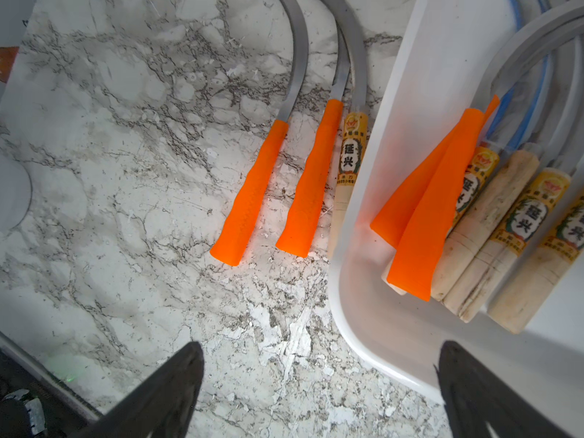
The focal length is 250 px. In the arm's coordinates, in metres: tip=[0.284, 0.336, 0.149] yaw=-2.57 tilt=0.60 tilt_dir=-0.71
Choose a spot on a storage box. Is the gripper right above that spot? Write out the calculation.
Storage box: at (346, 296)
Going straight down, the gripper lands at: (335, 311)
Error right in the image ≈ 0.006 m
Error up in the image ≈ 0.008 m
Image right, in the arm's axes = (cos(yaw), sin(yaw)) = (cos(-2.57), sin(-2.57)) = (-0.841, -0.541)
Image up, in the arm's axes = (-sin(yaw), cos(yaw)) = (0.541, -0.841)
Move = error right * image right + error up * image up = 0.006 * (-0.841, -0.541) + 0.008 * (0.541, -0.841) = (-0.001, -0.010) m
Target = tip + move = (0.284, 0.336) + (-0.001, -0.010) = (0.283, 0.326) m
Length of the move = sqrt((-0.001)^2 + (-0.010)^2) = 0.010 m
Lined up (within 0.02 m)? 0.010 < 0.02, so yes
